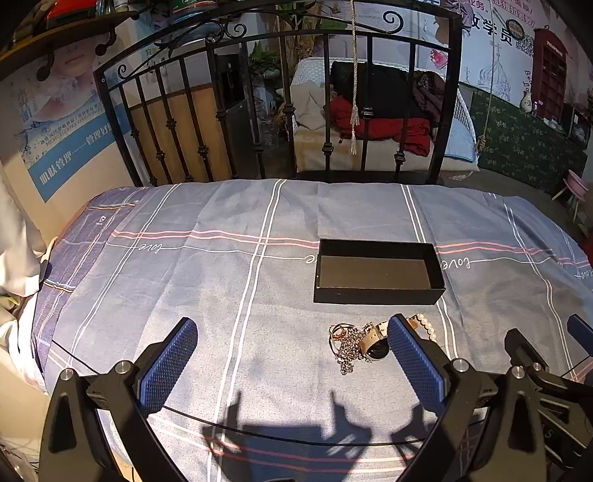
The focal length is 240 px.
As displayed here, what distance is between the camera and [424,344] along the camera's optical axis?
77 millimetres

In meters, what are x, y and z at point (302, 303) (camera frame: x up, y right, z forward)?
(-0.094, 0.009, 0.343)

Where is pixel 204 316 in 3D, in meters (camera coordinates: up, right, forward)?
(-0.112, -0.137, 0.320)

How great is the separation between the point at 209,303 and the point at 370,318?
244mm

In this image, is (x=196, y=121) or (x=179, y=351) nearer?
(x=179, y=351)

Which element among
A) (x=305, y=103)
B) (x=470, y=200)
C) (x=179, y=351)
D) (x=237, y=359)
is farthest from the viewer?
(x=305, y=103)

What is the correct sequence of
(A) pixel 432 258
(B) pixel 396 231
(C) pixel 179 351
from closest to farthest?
(C) pixel 179 351, (A) pixel 432 258, (B) pixel 396 231

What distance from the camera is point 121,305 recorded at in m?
0.330

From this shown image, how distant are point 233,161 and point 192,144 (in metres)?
0.179

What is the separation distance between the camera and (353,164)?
1.129m

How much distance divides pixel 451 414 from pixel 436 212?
0.510 m

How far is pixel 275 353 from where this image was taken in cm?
28.6

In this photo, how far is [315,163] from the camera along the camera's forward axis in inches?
45.94

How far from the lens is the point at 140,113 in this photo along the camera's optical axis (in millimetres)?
709

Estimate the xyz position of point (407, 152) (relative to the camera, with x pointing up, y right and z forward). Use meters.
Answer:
(0.452, 0.564, 1.043)

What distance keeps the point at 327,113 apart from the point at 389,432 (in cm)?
71.4

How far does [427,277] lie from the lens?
1.173ft

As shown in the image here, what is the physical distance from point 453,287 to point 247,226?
1.319ft

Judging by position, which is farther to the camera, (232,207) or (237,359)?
(232,207)

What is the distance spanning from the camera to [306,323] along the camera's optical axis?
32.0cm

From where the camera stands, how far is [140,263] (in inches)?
15.97

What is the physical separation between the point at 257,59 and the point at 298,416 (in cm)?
218.8

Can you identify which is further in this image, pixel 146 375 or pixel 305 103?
pixel 305 103
